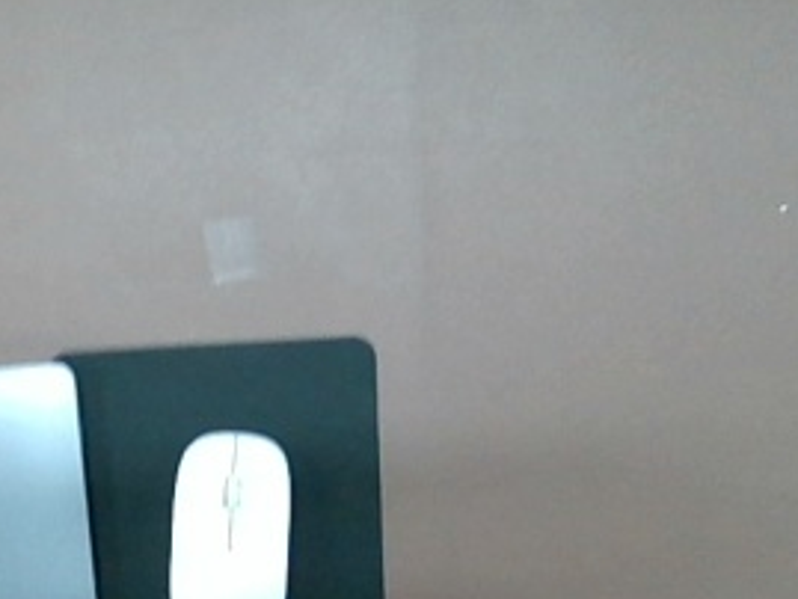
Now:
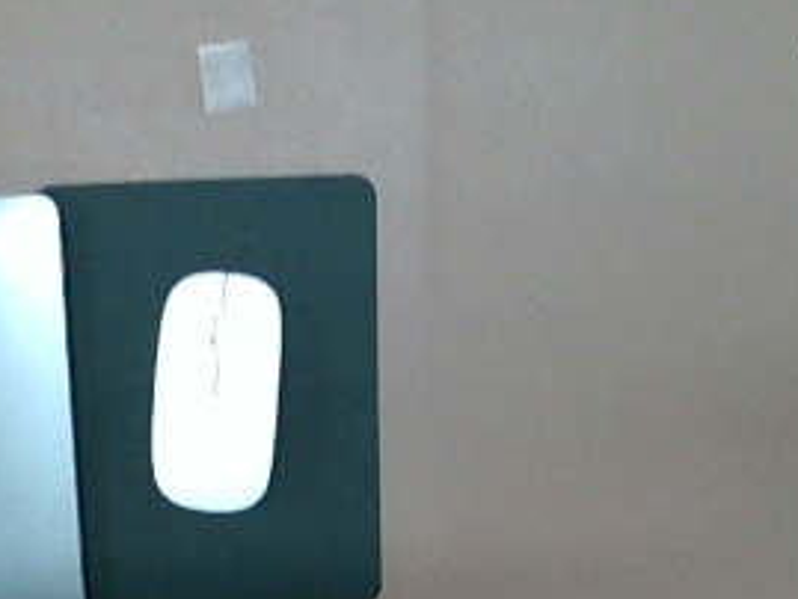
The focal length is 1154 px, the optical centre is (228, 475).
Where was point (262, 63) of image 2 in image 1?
[265, 236]
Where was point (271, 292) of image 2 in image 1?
[279, 450]
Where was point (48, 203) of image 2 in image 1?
[65, 370]
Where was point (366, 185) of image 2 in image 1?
[366, 347]
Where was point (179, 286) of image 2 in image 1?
[192, 446]
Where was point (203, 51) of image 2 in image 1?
[208, 226]
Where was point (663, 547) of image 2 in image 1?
out of view
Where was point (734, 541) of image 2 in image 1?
out of view
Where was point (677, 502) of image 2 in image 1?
out of view
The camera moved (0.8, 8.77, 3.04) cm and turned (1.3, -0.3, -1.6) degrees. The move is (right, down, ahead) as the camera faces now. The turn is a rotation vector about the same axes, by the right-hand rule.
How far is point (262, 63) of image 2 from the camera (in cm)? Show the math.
Same point in image 1: (265, 236)
Lens distortion: small
Corrected for the turn = (265, 236) rotated by (-1.3, 0.3, 1.6) degrees = (277, 264)
Shift in y = 264 − 63 = 201 px
Pixels from centre = 264 − 475 = -211 px
Depth = (focal length × move down − pixels from centre × move ahead) / shift = (1154 × 8.77 − (-211) × 3.04) / 201 = (10120.58 − (-641.44)) / 201 = 10762.02 / 201 = 53.5 cm
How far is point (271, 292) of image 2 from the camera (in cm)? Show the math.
Same point in image 1: (279, 450)
Lens distortion: small
Corrected for the turn = (279, 450) rotated by (-1.3, 0.3, 1.6) degrees = (285, 478)
Shift in y = 478 − 292 = 186 px
Pixels from centre = 478 − 475 = 3 px
Depth = (focal length × move down − pixels from centre × move ahead) / shift = (1154 × 8.77 − 3 × 3.04) / 186 = (10120.58 − 9.12) / 186 = 10111.46 / 186 = 54.4 cm
